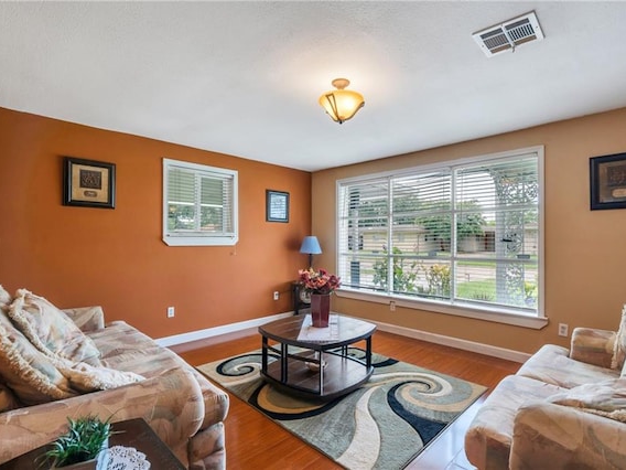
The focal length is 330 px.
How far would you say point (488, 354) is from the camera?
11.3 feet

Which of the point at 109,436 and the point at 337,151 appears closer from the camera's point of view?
the point at 109,436

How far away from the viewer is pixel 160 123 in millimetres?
3290

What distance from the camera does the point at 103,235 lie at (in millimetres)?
3479

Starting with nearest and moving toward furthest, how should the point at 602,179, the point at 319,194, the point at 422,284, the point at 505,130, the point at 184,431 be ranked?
the point at 184,431, the point at 602,179, the point at 505,130, the point at 422,284, the point at 319,194

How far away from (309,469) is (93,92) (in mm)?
3030

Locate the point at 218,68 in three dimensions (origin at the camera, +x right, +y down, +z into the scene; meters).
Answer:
(-0.63, -1.11, 2.23)

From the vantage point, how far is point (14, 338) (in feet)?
4.74

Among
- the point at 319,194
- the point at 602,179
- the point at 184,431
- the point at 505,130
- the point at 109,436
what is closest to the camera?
the point at 109,436

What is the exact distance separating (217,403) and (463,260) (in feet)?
10.2

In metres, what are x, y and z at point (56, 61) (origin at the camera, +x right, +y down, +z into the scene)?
(-1.64, -1.11, 2.18)

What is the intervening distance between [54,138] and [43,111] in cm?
25

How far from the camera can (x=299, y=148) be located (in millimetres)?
4122

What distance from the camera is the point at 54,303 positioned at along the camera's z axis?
319 centimetres

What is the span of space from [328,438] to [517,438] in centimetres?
120

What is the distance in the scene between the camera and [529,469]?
1.14m

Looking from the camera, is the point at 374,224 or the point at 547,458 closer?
the point at 547,458

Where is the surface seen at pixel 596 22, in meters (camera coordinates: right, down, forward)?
(1.51, -1.13, 1.66)

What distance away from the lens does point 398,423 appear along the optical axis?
2.17m

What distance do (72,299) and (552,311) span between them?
183 inches

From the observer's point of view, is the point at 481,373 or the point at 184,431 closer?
the point at 184,431

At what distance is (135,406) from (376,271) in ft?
12.4

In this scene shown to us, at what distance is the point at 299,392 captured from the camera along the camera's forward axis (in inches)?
98.7
